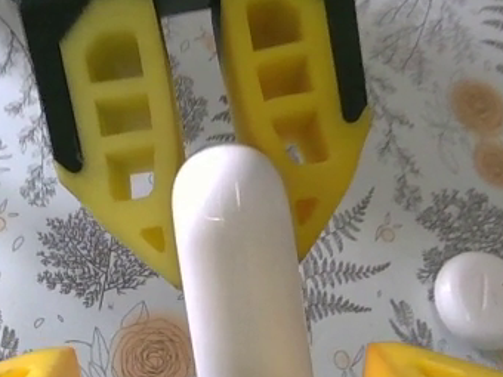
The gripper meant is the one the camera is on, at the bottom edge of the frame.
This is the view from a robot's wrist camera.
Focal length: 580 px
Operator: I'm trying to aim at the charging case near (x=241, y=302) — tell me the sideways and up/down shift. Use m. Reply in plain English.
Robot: The planar move that aligns the end effector with the charging case near (x=241, y=302) is 0.003 m to the right and 0.009 m up.
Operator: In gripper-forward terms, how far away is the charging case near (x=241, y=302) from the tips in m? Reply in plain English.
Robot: The along-axis distance from the fingertips to the charging case near (x=241, y=302) works out to 0.007 m.
